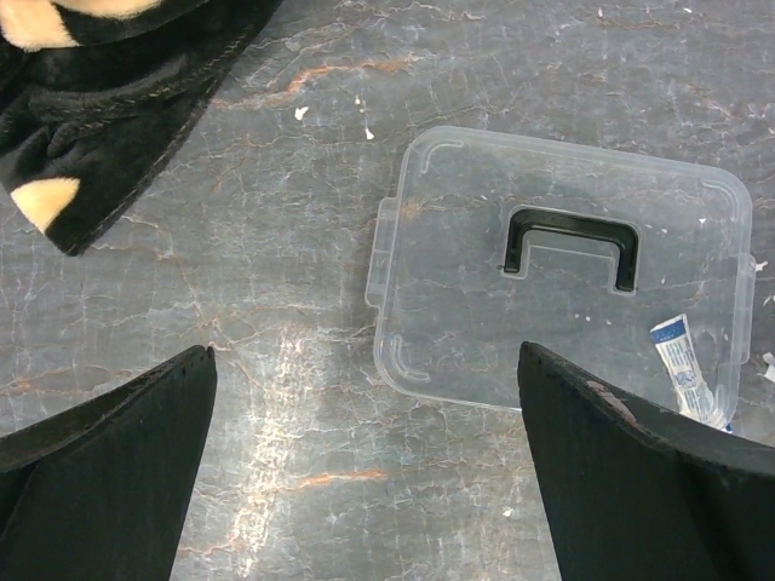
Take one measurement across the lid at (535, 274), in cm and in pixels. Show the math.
True span ~ 24.6 cm
Edge pixels: (373, 252), (751, 305)
Span in pixels = sqrt((751 - 373)**2 + (305 - 252)**2) = 382 px
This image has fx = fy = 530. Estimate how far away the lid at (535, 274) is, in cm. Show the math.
Distance from the camera = focal length * true span / span in pixels = 530 * 24.6 / 382 = 34.1 cm
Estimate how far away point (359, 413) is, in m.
0.330
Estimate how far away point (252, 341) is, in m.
0.333
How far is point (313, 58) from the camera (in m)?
0.349
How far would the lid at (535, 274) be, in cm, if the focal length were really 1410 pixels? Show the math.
Distance from the camera = focal length * true span / span in pixels = 1410 * 24.6 / 382 = 90.8 cm
